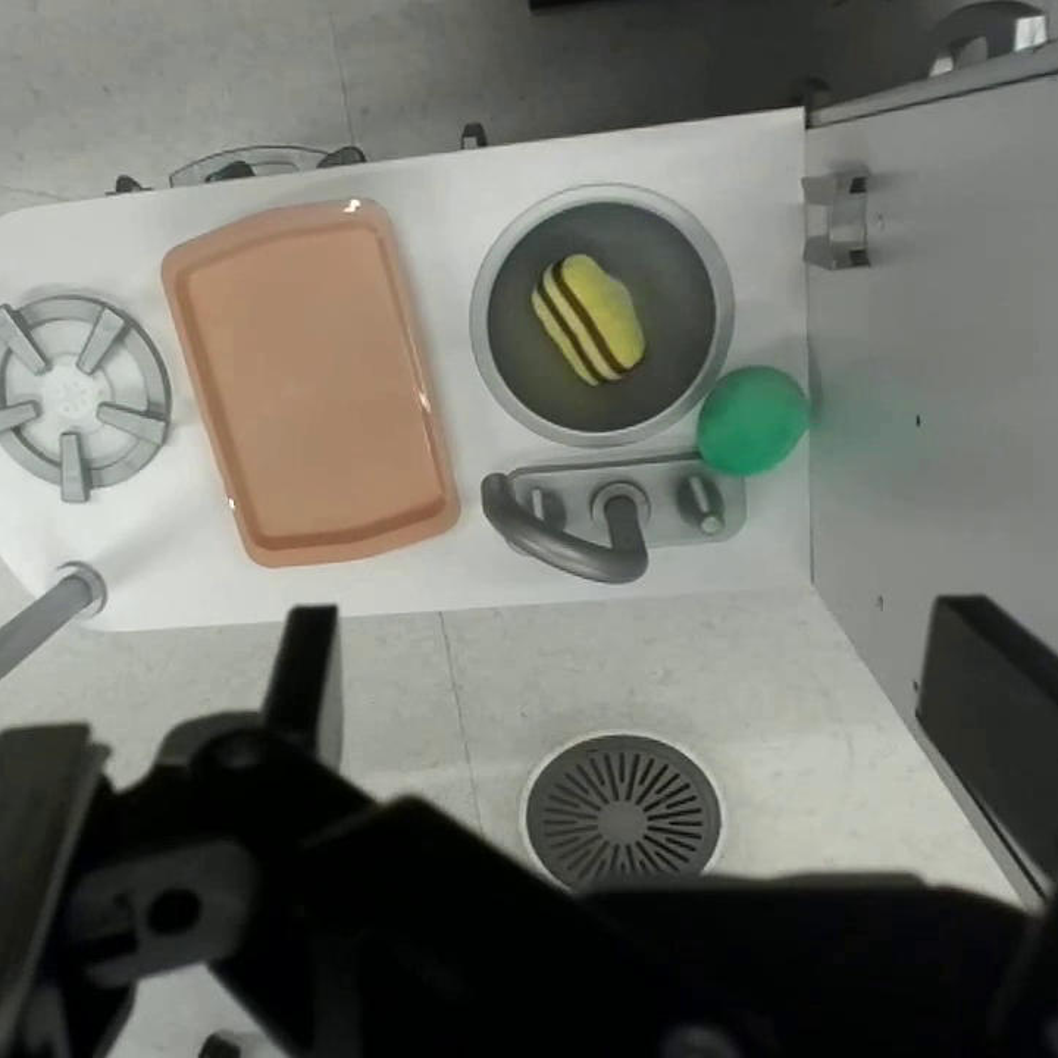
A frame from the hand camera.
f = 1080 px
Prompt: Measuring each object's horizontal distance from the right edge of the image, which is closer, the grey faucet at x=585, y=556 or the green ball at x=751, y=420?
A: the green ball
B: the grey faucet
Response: A

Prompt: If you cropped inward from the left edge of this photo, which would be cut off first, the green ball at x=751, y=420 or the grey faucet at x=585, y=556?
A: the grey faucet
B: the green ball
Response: A

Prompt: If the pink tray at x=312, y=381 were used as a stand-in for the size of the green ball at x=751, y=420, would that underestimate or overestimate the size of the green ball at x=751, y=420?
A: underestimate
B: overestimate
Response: B

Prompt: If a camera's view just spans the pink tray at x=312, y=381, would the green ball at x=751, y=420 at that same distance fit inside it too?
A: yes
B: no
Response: A

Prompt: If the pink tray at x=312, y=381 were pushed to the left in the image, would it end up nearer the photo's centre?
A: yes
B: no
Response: B

